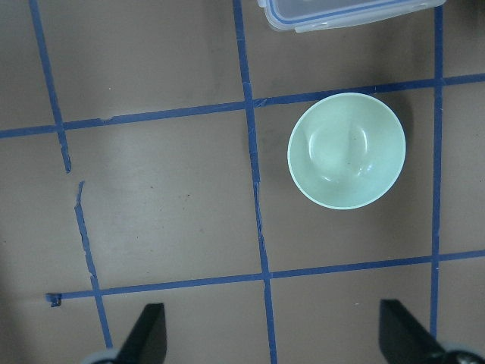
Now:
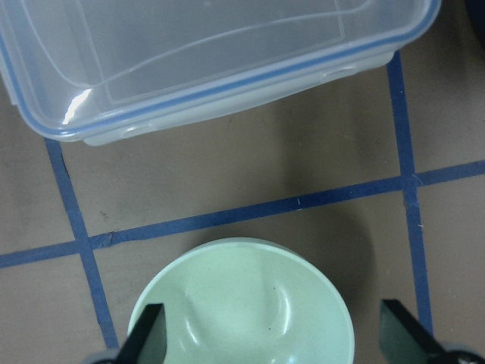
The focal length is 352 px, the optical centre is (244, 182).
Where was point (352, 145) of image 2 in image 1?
[410, 58]
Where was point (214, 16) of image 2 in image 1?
out of view
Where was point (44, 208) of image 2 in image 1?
[229, 80]
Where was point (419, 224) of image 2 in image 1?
[441, 108]
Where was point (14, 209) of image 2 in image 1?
[212, 79]
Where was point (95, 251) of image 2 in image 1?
[254, 108]
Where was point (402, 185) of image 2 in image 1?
[434, 84]
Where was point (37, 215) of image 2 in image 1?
[225, 83]
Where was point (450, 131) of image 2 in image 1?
[464, 55]
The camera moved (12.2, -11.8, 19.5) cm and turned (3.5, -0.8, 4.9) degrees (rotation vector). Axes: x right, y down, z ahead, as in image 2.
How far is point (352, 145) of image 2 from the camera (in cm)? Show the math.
Same point in image 1: (410, 58)
Lens distortion: small
With the camera's turn undone = (410, 58) rotated by (-3.5, 0.8, -4.9) degrees = (402, 67)
Parallax in y = 67 - 145 = -78 px
Pixels from centre = 67 - 182 = -115 px
Depth = (focal length · move down - pixels from centre · move ahead) / parallax = (352 · (-11.8) - (-115) · 19.5) / (-78) = (-4153.6 - (-2242.5)) / (-78) = -1911.1 / (-78) = 24.5 cm
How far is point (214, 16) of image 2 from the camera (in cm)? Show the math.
Same point in image 1: out of view, so can't triangulate
Depth by eye ≈ 22.8 cm
